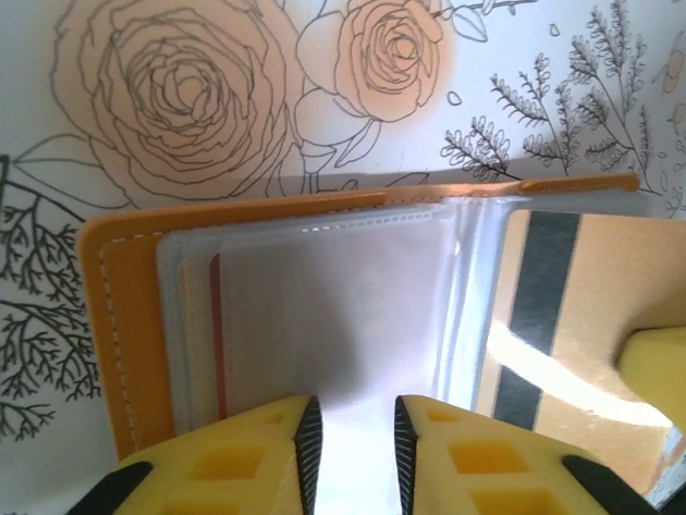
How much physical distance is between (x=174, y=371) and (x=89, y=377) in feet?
0.051

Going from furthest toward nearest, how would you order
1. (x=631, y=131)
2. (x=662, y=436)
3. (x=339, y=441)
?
(x=631, y=131) > (x=662, y=436) > (x=339, y=441)

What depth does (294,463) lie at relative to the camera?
0.230 ft

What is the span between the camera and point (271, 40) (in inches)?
2.95

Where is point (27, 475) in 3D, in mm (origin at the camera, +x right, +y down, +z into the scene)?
(-57, 39, 76)

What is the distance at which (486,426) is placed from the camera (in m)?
0.073

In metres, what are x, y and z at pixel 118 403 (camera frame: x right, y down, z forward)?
(-0.041, 0.026, 0.077)

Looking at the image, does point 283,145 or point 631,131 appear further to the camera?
point 631,131

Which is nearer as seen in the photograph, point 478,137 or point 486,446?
point 486,446

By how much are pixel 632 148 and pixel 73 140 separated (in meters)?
0.165

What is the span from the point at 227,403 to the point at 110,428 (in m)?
0.022

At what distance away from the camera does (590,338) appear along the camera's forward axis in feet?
0.367

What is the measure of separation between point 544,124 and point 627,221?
0.117 ft

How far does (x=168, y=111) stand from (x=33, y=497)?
0.244ft

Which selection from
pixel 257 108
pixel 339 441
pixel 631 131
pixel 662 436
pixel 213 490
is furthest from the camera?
pixel 631 131

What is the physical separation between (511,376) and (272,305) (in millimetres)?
74

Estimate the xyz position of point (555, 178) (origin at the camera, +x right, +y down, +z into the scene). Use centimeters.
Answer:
(6.5, -2.4, 12.8)

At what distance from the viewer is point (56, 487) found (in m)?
0.080

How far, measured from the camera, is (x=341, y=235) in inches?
3.25

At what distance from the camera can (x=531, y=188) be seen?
118 millimetres

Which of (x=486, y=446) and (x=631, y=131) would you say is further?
(x=631, y=131)

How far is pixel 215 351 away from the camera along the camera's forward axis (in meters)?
0.077

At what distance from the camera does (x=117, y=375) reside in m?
0.074
